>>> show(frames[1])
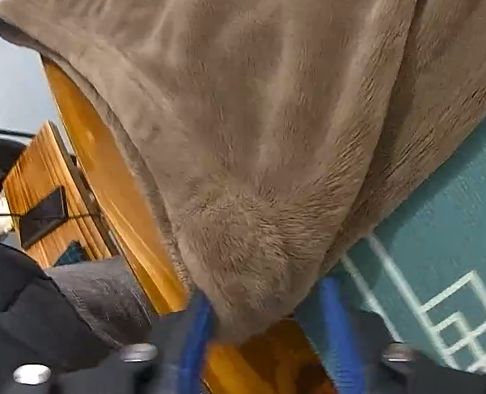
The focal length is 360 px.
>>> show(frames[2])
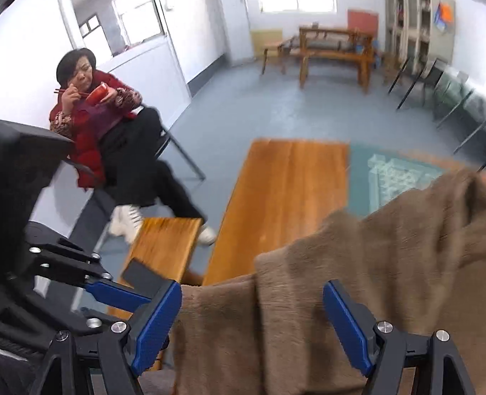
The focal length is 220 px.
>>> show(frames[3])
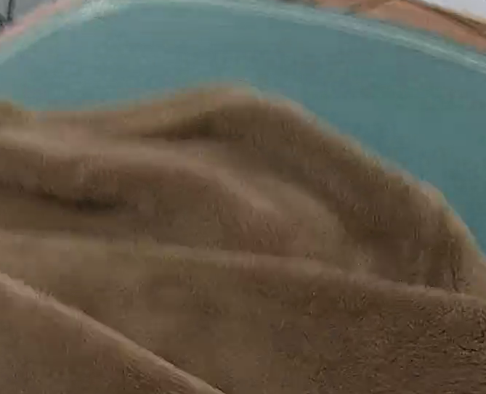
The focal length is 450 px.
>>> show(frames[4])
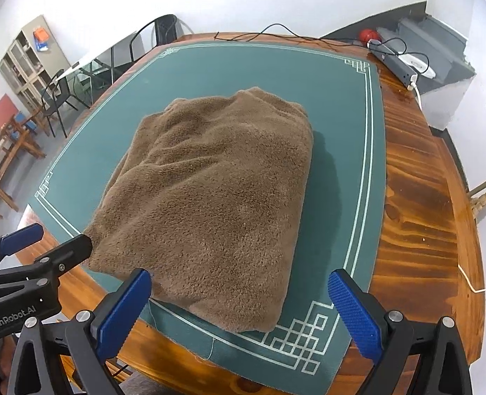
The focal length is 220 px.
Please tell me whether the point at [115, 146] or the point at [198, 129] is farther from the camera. The point at [115, 146]
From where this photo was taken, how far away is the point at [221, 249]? Around 17.6 cm
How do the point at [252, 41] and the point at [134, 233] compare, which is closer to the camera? The point at [134, 233]
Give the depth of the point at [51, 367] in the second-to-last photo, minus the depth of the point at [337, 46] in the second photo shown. -206.5 cm
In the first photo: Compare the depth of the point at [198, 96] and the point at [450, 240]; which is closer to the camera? The point at [450, 240]
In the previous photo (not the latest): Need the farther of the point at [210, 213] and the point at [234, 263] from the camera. The point at [210, 213]
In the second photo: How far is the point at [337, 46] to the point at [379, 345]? Around 318.2 cm
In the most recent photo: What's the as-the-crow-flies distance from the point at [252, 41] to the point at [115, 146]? Around 53.6 cm
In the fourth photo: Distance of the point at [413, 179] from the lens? Around 26.8 cm
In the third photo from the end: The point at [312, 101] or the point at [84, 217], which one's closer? The point at [84, 217]
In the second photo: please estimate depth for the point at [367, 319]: Around 6.8 cm
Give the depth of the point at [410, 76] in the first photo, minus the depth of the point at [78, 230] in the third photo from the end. -97.4 cm
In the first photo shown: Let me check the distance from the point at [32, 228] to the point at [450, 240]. Around 79.3 cm
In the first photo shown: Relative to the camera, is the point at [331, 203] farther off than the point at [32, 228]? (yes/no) No
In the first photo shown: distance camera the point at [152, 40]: Around 18.8 cm
